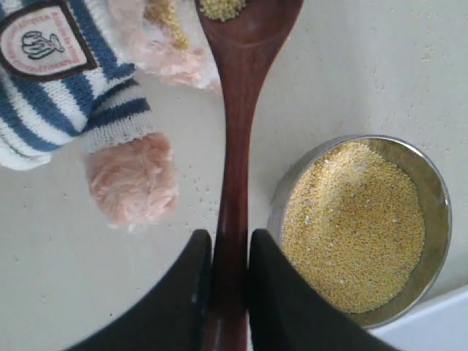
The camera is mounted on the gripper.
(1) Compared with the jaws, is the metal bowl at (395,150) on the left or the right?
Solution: Right.
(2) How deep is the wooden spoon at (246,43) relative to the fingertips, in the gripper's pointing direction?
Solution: 0.8 inches.
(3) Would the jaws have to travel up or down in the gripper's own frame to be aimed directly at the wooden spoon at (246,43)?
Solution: Up.
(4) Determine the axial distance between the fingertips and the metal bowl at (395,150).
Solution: 5.7 inches.
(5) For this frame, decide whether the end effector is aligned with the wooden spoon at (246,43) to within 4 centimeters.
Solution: No.
